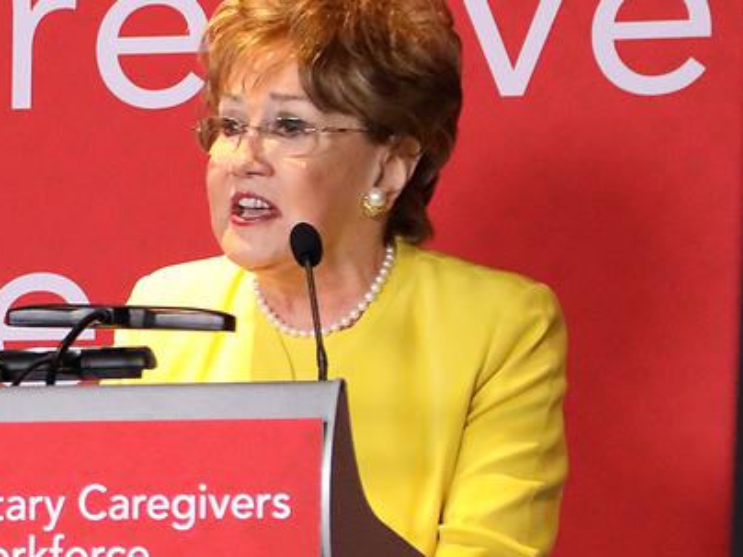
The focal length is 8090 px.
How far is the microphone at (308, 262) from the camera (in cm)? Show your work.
Opposite edges: (297, 223), (329, 376)
Actual size across the view ≈ 14.4 cm
Size in pixels = √((329 - 297)² + (376 - 223)²) = 156 px
Distance from the camera = focal length · actual size / size in pixels = 8090 · 14.4 / 156 = 746.8 cm
